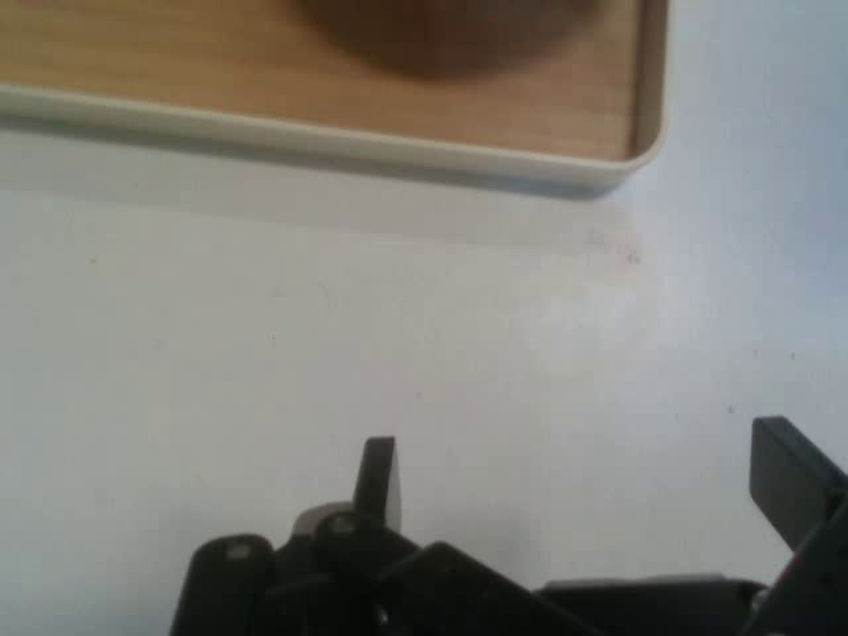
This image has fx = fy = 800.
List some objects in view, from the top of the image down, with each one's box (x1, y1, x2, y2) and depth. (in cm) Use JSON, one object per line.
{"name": "wooden tray", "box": [0, 0, 670, 184], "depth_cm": 31.5}
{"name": "brown round object", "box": [298, 0, 604, 78], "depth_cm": 31.4}

